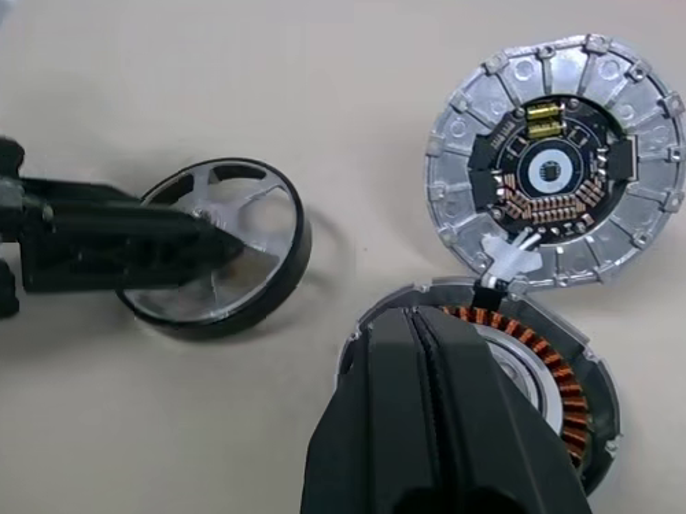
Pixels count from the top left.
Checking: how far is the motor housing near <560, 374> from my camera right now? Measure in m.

0.18 m.

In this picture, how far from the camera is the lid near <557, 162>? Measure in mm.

189 mm.

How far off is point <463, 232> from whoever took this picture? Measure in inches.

8 in.

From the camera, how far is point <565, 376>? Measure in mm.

177 mm.

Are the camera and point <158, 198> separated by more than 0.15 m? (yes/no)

Yes.

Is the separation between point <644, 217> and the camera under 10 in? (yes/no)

Yes.

